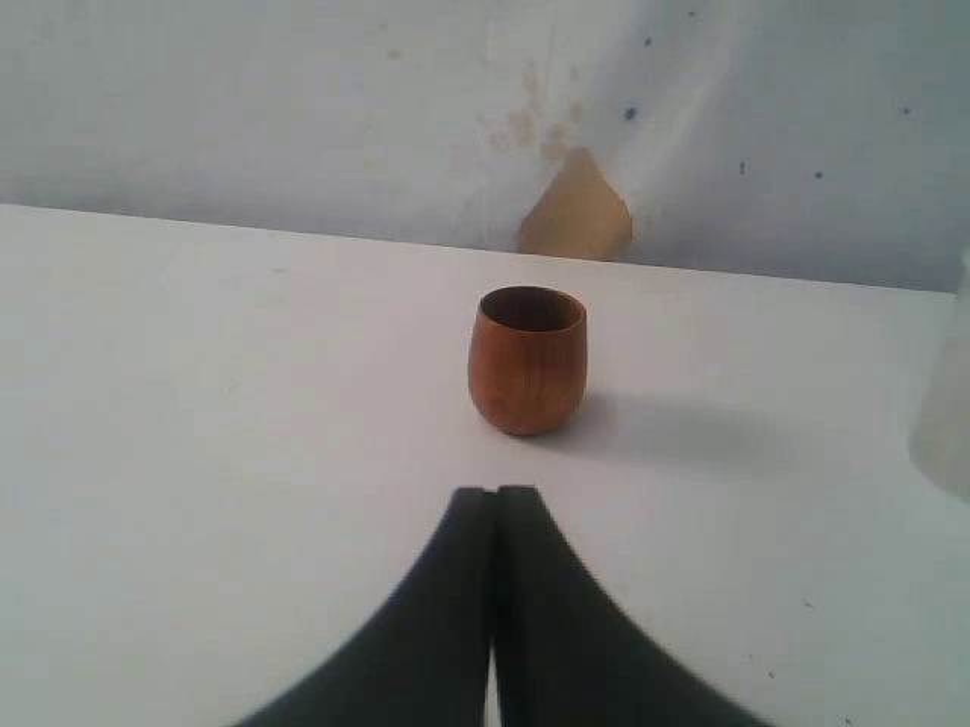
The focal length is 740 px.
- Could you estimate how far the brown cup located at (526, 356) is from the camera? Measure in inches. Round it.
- about 17 inches
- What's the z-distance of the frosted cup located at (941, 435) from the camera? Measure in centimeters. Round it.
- about 44 centimeters
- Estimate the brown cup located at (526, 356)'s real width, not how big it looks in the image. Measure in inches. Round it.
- about 3 inches
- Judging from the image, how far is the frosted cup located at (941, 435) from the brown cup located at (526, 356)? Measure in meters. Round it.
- about 0.25 meters
